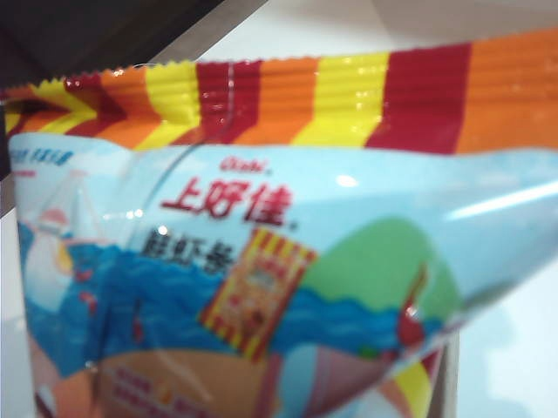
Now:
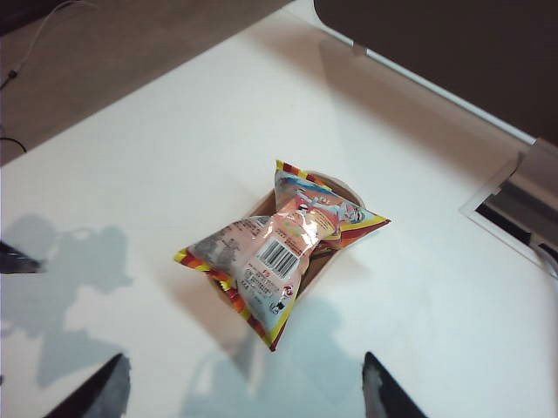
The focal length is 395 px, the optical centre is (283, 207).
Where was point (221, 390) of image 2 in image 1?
out of view
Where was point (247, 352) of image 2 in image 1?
out of view
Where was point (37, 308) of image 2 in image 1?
out of view
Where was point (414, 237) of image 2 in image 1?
out of view
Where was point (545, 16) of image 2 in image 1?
out of view
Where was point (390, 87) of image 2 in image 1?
out of view
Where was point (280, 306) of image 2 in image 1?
out of view
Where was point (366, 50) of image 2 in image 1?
out of view
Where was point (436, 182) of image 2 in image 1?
out of view
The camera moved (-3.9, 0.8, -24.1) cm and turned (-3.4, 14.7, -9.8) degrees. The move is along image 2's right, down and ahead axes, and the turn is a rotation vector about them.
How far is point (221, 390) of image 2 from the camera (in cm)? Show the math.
Same point in image 1: out of view, so can't triangulate
Depth by eye ≈ 39.9 cm
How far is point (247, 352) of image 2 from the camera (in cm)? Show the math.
Same point in image 1: out of view, so can't triangulate
Depth by eye ≈ 41.8 cm
